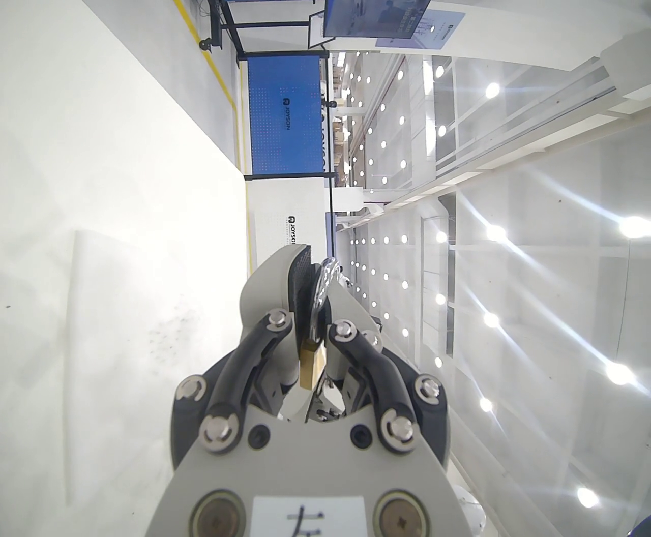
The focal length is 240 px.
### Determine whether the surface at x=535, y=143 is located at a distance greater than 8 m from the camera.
No.

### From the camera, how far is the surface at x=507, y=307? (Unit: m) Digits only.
5.37

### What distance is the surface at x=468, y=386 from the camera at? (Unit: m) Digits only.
6.23

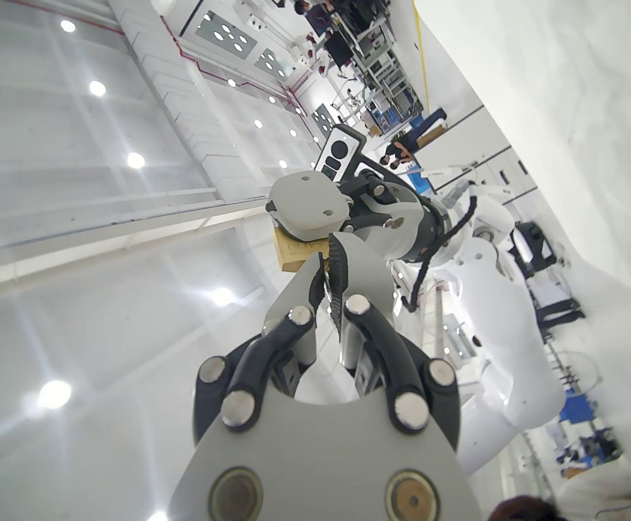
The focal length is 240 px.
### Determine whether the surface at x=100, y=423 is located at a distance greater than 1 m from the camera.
Yes.

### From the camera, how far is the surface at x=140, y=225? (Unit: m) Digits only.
4.10

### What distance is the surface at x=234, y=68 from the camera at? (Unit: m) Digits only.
6.76

